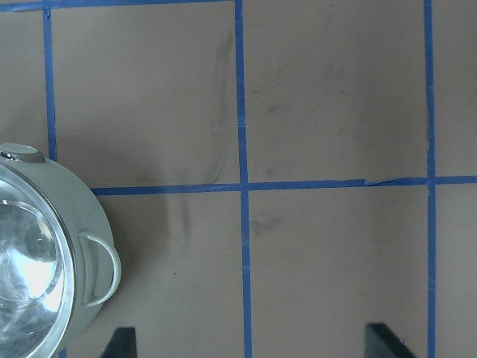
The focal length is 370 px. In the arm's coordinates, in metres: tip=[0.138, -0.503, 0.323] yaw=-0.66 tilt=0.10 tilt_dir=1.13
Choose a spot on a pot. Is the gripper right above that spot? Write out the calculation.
Pot: at (40, 265)
Spot straight below the gripper: (235, 240)
Offset right in the picture: about -0.223 m
Offset up in the picture: about -0.017 m
Picture right, in the arm's axes = (cos(yaw), sin(yaw)) = (cos(-0.66), sin(-0.66)) = (0.790, -0.613)
Picture up, in the arm's axes = (-sin(yaw), cos(yaw)) = (0.613, 0.790)
Move = offset right * picture right + offset up * picture up = -0.223 * (0.790, -0.613) + (-0.017) * (0.613, 0.790) = (-0.187, 0.123) m
New position = tip + move = (0.138, -0.503) + (-0.187, 0.123) = (-0.049, -0.380) m
Distance to move = sqrt((-0.187)^2 + 0.123^2) = 0.224 m
Lined up (within 0.02 m)? 0.224 >= 0.02, so no
